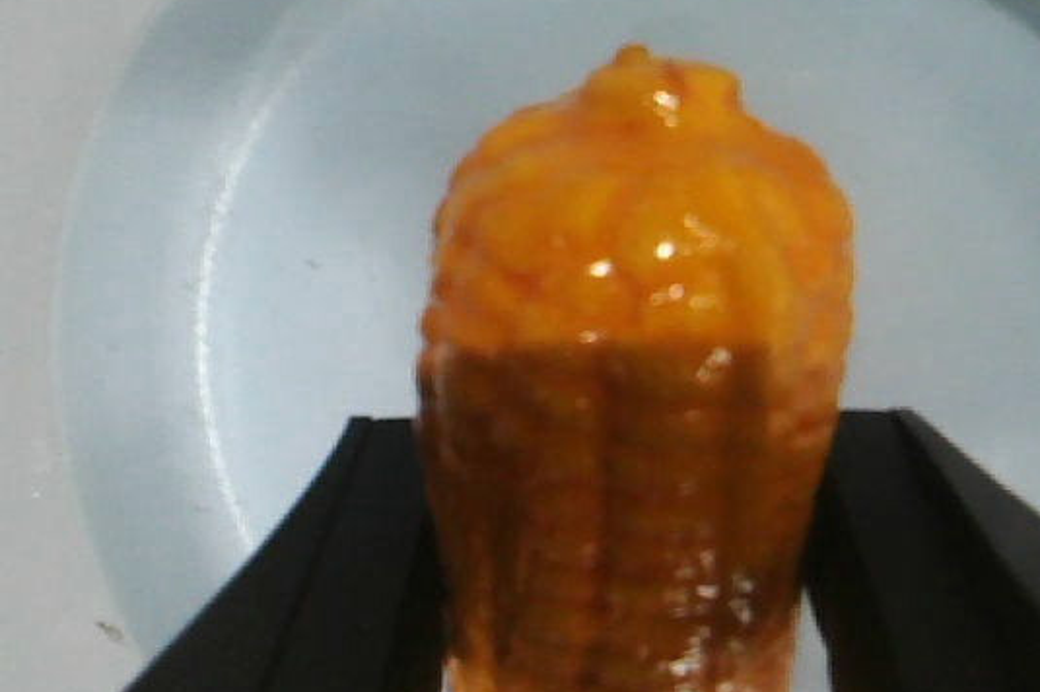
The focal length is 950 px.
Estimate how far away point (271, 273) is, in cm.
15.8
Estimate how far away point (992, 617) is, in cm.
8.1
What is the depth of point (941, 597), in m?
0.084
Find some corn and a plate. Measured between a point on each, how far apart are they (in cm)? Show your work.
Corn: at (640, 370), depth ≈ 8.2 cm
Plate: at (1011, 173), depth ≈ 12.6 cm
Difference in the image plane ≈ 5.3 cm
Depth difference = 12.6 - 8.2 = 4.4 cm
Straight-line distance = √(difference in the image plane² + depth difference²) = √(5.3² + 4.4²) = 6.9 cm
